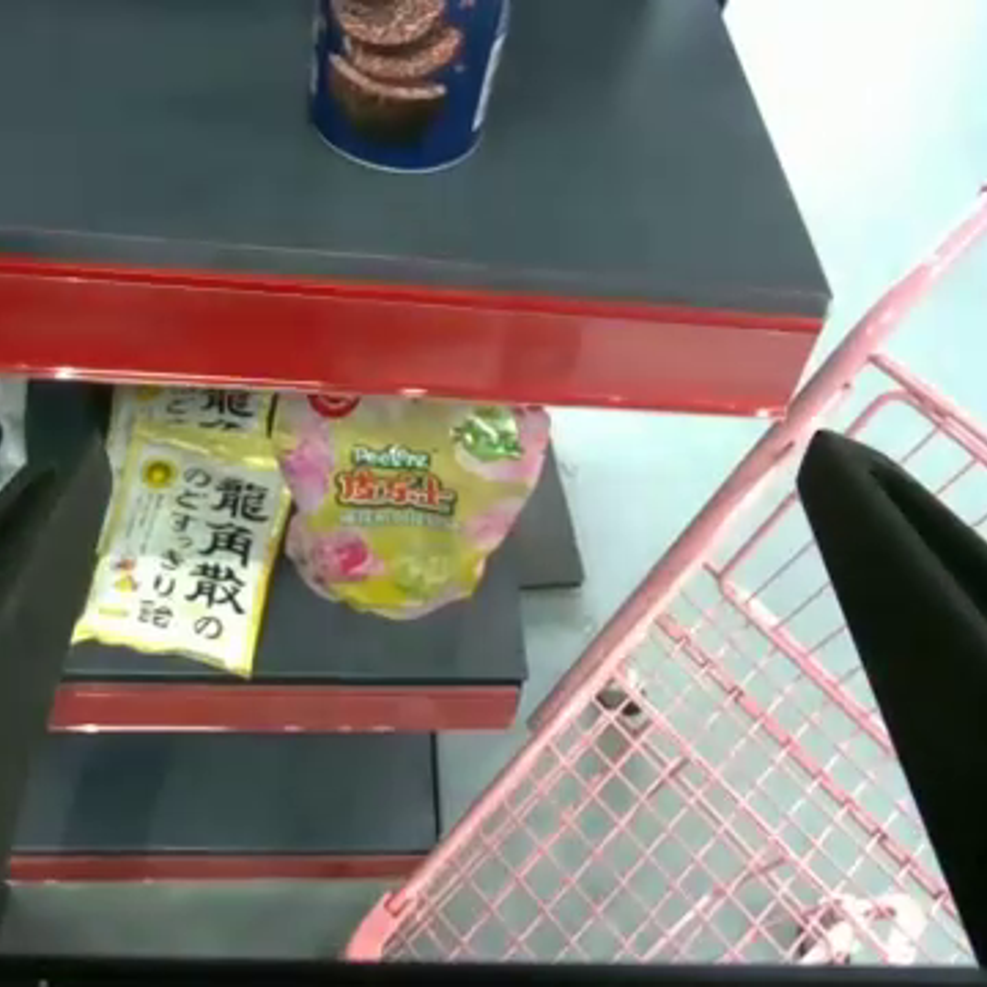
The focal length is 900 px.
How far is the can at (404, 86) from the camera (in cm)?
30.3
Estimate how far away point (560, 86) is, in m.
0.356
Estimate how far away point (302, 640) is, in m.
0.662
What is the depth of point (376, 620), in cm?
67.6
